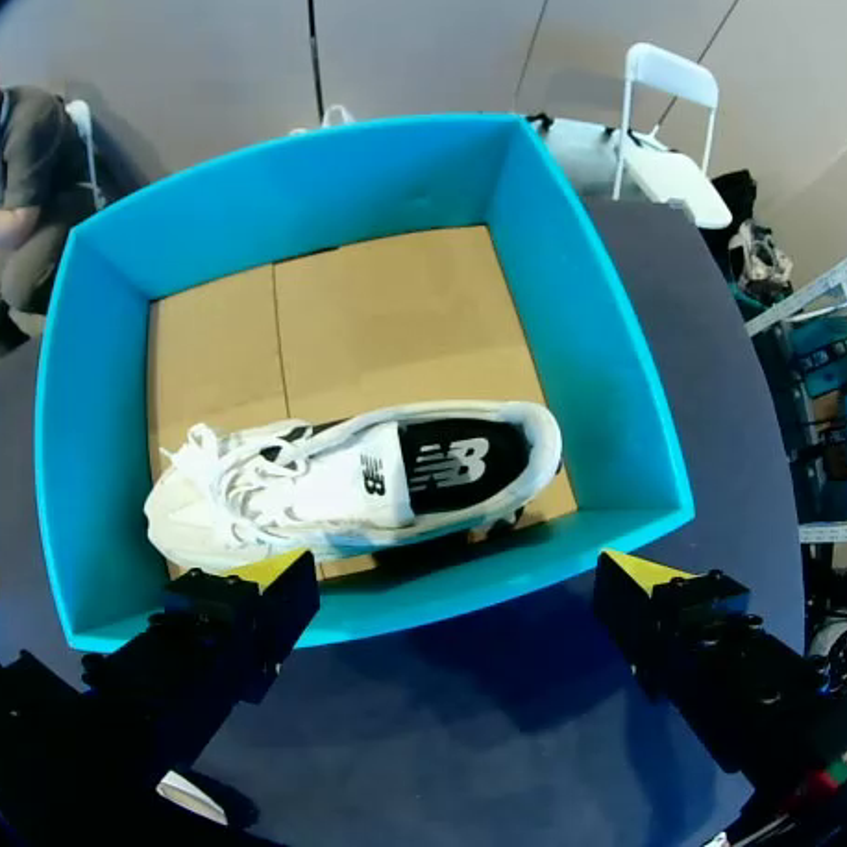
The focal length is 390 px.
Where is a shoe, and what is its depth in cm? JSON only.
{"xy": [400, 476], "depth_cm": 18.7}
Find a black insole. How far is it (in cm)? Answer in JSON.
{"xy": [461, 459], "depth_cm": 25.8}
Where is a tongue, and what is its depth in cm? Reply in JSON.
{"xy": [354, 485], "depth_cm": 19.0}
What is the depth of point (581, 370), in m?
0.26
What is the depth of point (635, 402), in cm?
20.6
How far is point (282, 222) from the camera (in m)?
0.27
